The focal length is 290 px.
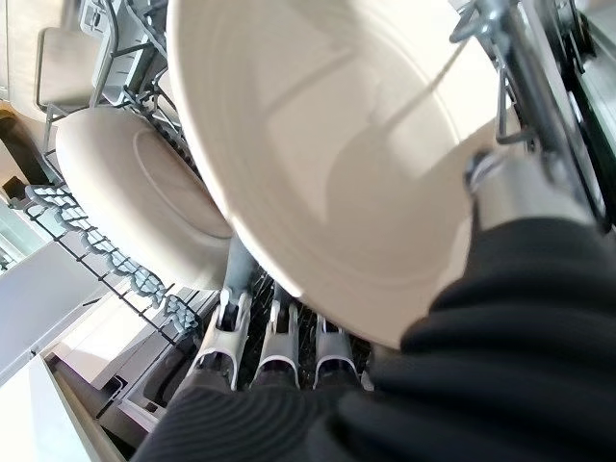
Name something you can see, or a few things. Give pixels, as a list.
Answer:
- large cream plate (337, 144)

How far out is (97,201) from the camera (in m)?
0.175
